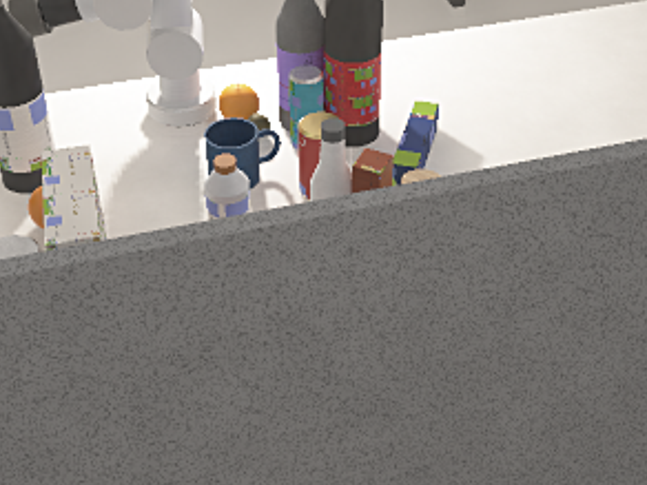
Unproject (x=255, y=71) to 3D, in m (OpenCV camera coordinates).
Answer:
(-0.121, -0.304, 1.741)

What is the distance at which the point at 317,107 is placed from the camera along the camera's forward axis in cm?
150.5

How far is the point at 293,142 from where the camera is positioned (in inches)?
61.22

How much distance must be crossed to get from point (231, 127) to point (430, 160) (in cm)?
31.4

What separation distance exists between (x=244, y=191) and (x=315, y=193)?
131 millimetres

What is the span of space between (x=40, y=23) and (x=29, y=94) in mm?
157

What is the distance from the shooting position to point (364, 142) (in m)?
1.567

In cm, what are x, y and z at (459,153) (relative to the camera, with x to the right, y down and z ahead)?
(21.3, -14.0, 155.2)

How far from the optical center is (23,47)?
1346 millimetres

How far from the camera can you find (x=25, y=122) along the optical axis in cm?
140.7

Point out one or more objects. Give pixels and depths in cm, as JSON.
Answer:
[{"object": "bottle", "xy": [353, 52], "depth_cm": 145.2}, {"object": "mug", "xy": [238, 136], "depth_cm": 150.5}, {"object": "can", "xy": [304, 96], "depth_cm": 148.4}]

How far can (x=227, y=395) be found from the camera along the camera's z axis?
868 mm

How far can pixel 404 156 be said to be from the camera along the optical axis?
147.0 centimetres

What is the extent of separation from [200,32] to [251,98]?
0.134 metres

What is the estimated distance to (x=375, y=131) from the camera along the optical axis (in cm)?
157.1
